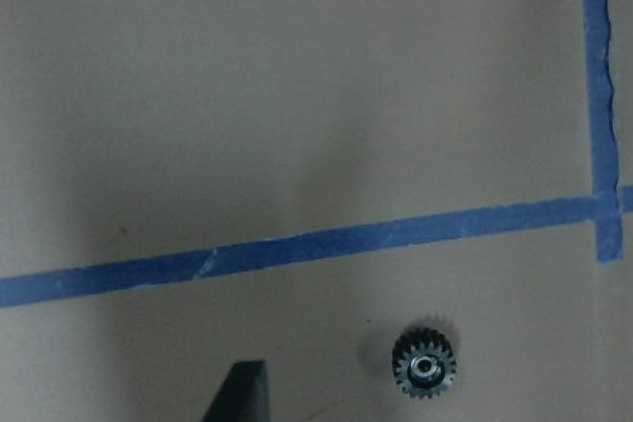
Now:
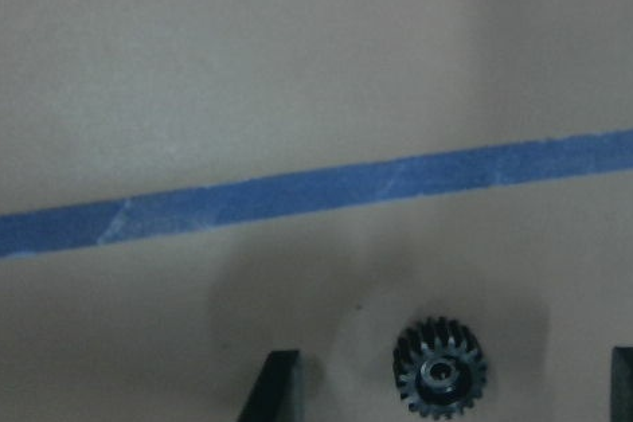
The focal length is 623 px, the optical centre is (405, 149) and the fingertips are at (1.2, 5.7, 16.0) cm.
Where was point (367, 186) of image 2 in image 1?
[374, 239]
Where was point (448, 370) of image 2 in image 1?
[430, 364]
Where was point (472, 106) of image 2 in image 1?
[444, 184]
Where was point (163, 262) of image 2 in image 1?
[237, 292]
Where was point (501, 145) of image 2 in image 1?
[465, 211]
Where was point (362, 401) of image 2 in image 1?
[369, 386]
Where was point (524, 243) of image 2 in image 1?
[483, 277]
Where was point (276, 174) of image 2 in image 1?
[314, 231]
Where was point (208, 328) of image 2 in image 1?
[267, 337]
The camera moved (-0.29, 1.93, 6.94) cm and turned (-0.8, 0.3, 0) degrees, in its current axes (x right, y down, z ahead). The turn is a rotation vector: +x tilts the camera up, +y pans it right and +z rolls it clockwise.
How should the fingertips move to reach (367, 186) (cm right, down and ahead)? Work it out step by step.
Same point in image 1: (374, 239)
Lens distortion: small
Without the rotation = (374, 239) rotated by (0.8, -0.3, 0) degrees = (371, 230)
Shift in y = 230 − 186 = 44 px
Pixels from centre = 230 − 149 = 81 px
Depth = (focal length × move down − pixels from centre × move ahead) ÷ shift = (623 × 1.93 − 81 × 6.94) ÷ 44 = (1202.39 − 562.14) ÷ 44 = 640.25 ÷ 44 = 14.6 cm
Right of the camera = (x − centre x) × depth ÷ focal length = (367 − 405) × 14.6 ÷ 623 = -0.9 cm
Down from the camera = (y − centre y) × depth ÷ focal length = (186 − 149) × 14.6 ÷ 623 = 0.9 cm
Offset = (right, down, depth) − fingertips = (-0.9, 0.9, 14.6) − (1.2, 5.7, 16.0) = (-2.1, -4.8, -1.4) cm
Would the fingertips close on that exact spot? no
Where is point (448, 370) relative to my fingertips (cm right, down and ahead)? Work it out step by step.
Same point in image 1: (430, 364)
Lens distortion: small
Without the rotation = (430, 364) rotated by (0.8, -0.3, 0) degrees = (427, 354)
Shift in x = 427 − 448 = -21 px
Pixels from centre = 427 − 405 = 22 px
Depth = (focal length × move right − pixels from centre × move ahead) ÷ shift = (623 × (-0.29) − 22 × 6.94) ÷ (-21) = (-180.67 − 152.68) ÷ (-21) = -333.35 ÷ (-21) = 15.9 cm
Right of the camera = (x − centre x) × depth ÷ focal length = (448 − 405) × 15.9 ÷ 623 = 1.1 cm
Down from the camera = (y − centre y) × depth ÷ focal length = (370 − 149) × 15.9 ÷ 623 = 5.6 cm
Offset = (right, down, depth) − fingertips = (1.1, 5.6, 15.9) − (1.2, 5.7, 16.0) = (-0.1, -0.1, -0.1) cm
Would the fingertips close on that exact spot? yes
